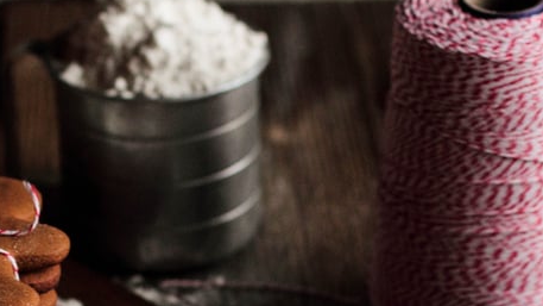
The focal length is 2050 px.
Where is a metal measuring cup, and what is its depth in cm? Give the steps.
Pixel: (158, 169)
Opposite edges: (61, 138), (260, 206)
Apparent size = √((260 - 61)² + (206 - 138)²) = 210 px
True size ≈ 7.5 cm
Distance = focal length · true size / apparent size = 2050 · 7.5 / 210 = 73.2 cm
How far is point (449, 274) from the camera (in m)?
0.66
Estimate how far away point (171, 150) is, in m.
0.72
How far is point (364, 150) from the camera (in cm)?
82.6
